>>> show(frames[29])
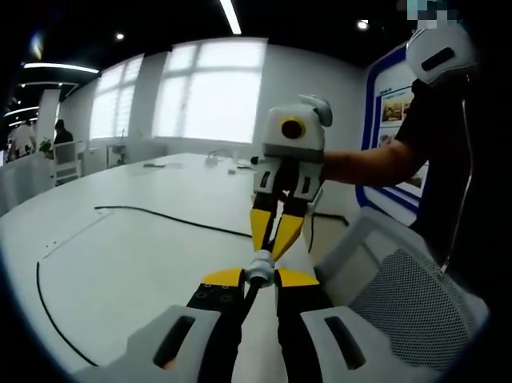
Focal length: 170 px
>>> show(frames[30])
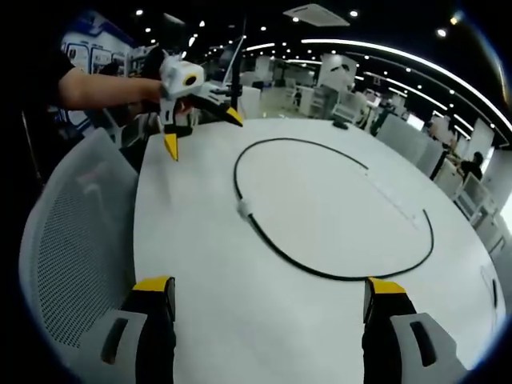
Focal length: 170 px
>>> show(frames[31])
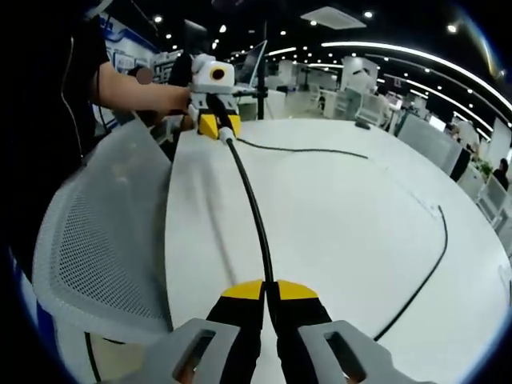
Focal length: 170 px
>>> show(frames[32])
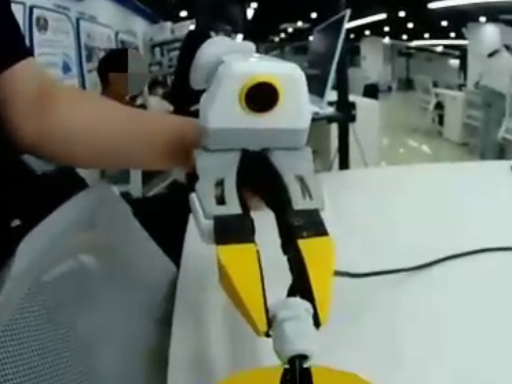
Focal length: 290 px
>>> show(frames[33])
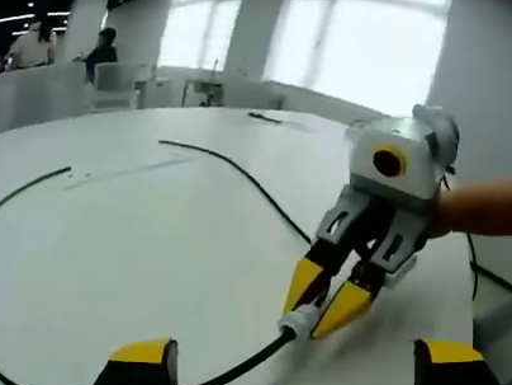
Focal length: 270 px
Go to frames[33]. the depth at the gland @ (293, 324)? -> 0.16 metres.
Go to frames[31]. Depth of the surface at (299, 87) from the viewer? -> 4.65 metres.
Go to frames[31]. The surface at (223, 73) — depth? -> 0.24 metres.
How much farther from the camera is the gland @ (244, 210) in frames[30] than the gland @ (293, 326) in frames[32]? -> 0.17 metres.
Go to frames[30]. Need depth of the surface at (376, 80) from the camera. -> 2.27 metres.
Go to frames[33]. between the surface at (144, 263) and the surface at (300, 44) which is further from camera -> The surface at (300, 44).
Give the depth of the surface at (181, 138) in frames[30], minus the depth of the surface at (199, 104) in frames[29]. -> -1.68 metres.
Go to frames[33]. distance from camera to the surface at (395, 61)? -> 1.95 metres.
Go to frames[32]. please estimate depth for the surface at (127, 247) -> 0.34 metres.
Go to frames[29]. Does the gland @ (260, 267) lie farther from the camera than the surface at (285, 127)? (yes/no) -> No.
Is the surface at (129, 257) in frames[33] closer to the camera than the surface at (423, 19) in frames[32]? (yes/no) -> Yes.
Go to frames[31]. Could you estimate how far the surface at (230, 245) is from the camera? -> 0.23 metres.
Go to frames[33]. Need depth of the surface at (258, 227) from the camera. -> 0.36 metres.
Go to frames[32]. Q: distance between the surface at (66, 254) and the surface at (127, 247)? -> 0.10 metres.
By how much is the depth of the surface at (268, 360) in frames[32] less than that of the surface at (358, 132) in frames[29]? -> 1.75 metres.
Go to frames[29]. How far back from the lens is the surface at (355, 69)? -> 1.71 metres.
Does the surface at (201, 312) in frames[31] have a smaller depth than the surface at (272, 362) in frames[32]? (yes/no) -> Yes.
